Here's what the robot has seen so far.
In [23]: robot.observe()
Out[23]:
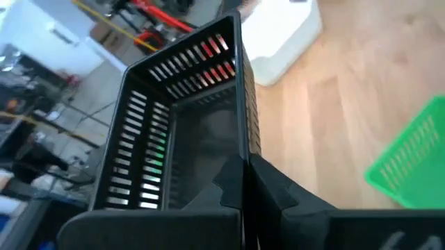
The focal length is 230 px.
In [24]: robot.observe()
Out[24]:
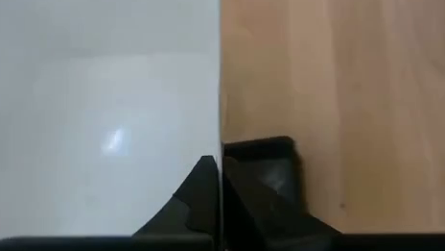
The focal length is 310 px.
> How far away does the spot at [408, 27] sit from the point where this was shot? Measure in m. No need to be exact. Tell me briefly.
About 0.30 meters.
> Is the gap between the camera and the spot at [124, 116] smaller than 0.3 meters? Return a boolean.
true
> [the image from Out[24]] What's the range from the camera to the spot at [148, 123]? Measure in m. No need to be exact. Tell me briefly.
Approximately 0.20 meters.
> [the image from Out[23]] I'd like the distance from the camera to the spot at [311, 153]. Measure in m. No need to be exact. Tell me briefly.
I'd estimate 0.33 meters.
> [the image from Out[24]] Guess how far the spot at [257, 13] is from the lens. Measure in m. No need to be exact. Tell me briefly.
Somewhere near 0.40 meters.
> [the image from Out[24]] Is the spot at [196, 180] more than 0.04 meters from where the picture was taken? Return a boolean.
true
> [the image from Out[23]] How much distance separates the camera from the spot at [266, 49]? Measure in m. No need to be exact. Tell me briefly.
Approximately 0.54 meters.
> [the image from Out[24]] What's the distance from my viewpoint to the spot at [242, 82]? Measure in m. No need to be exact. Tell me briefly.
About 0.40 meters.
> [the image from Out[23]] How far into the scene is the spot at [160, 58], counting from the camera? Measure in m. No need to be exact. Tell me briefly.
About 0.20 meters.
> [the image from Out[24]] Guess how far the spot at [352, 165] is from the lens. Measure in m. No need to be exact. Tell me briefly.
0.32 meters.
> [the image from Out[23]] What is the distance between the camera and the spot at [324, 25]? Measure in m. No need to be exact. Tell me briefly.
The camera is 0.47 meters from the spot at [324, 25].
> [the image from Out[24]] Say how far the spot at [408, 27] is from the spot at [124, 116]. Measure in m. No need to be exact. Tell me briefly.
Around 0.27 meters, point to point.
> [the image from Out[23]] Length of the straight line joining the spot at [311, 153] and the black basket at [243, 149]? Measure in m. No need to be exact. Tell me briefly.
I get 0.26 meters.
